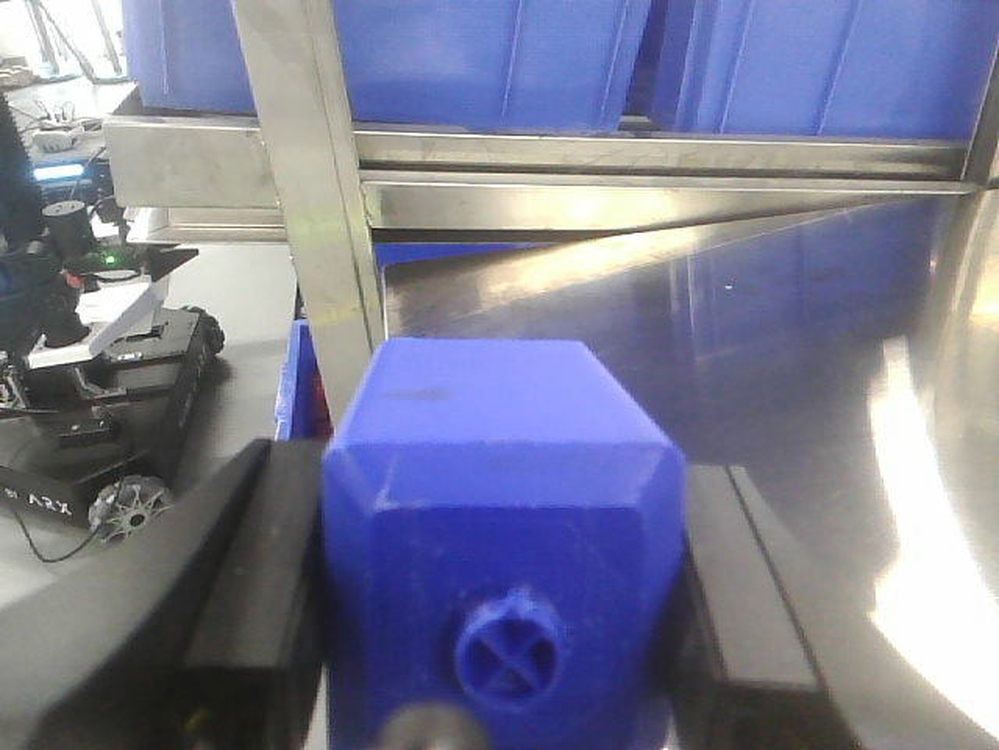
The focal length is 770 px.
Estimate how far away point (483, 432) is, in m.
0.085
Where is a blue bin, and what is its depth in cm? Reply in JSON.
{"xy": [876, 69], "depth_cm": 69.9}
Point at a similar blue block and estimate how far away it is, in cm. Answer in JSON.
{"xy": [504, 491], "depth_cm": 7.7}
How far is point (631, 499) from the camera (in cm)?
7.7
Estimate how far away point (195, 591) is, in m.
0.075
